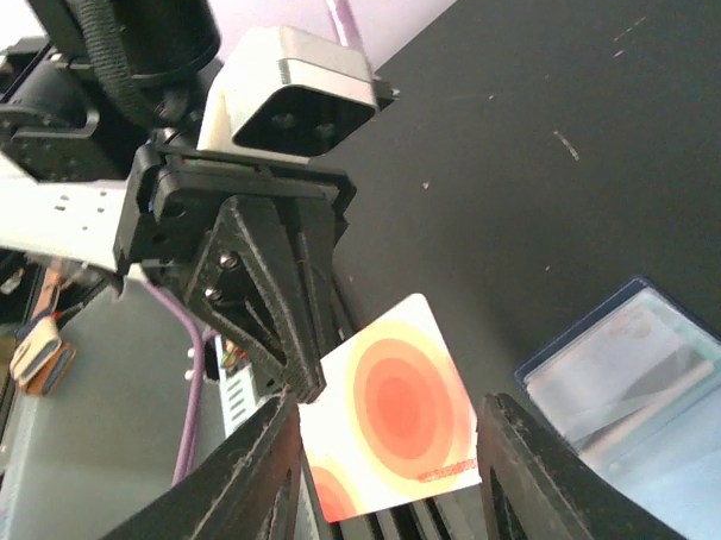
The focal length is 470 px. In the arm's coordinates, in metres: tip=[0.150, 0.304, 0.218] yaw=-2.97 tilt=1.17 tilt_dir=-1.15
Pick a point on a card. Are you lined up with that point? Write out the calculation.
Card: at (389, 427)
Going straight down, the gripper lands at: (466, 460)
Error right in the picture ~ -0.026 m
Error up in the picture ~ 0.014 m
Picture right, in the arm's axes = (cos(yaw), sin(yaw)) = (cos(-2.97), sin(-2.97)) = (-0.985, -0.171)
Picture up, in the arm's axes = (-sin(yaw), cos(yaw)) = (0.171, -0.985)
Move = error right * picture right + error up * picture up = -0.026 * (-0.985, -0.171) + 0.014 * (0.171, -0.985) = (0.028, -0.009) m
New position = tip + move = (0.150, 0.304) + (0.028, -0.009) = (0.178, 0.295) m
Distance to move = sqrt(0.028**2 + (-0.009)**2) = 0.029 m
Lined up (within 0.02 m)? 0.029 >= 0.02, so no
